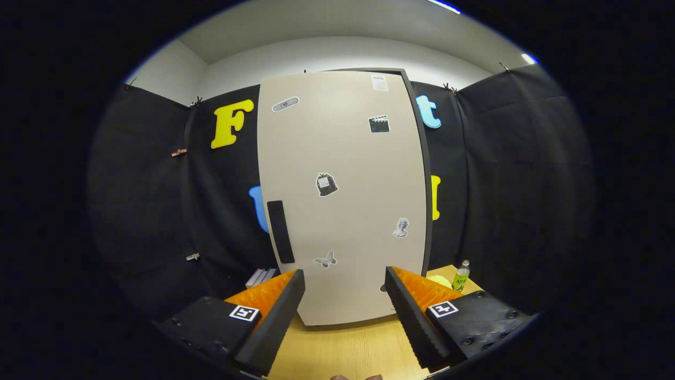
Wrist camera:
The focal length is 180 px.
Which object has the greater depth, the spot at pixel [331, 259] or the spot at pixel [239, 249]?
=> the spot at pixel [239, 249]
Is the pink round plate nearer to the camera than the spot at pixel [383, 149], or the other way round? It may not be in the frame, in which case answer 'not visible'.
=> not visible
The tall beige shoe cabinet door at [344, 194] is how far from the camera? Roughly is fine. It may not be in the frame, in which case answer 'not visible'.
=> 36 centimeters
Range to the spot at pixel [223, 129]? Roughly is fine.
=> 80 centimeters
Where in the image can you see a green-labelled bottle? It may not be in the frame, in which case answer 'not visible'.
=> [462, 275]
